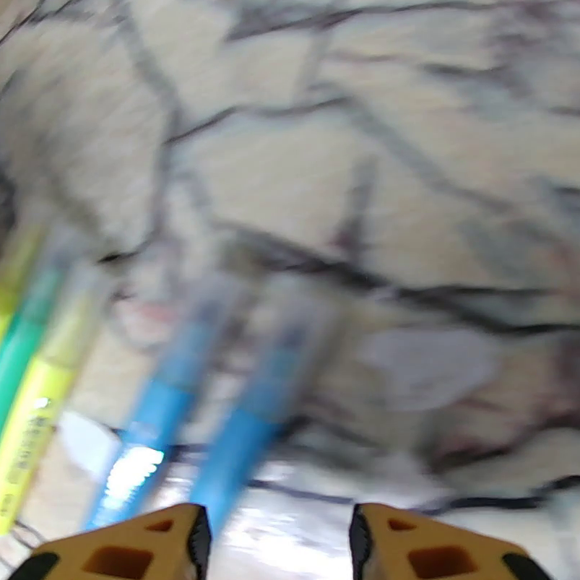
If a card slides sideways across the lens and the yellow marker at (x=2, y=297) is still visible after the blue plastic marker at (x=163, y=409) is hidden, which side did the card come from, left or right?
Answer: Right
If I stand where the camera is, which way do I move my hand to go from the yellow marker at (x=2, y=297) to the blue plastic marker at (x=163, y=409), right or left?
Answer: Right
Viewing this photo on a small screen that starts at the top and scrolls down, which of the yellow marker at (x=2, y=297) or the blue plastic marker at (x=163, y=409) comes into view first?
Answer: The yellow marker
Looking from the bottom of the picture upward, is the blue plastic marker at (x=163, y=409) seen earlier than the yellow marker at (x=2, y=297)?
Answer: Yes
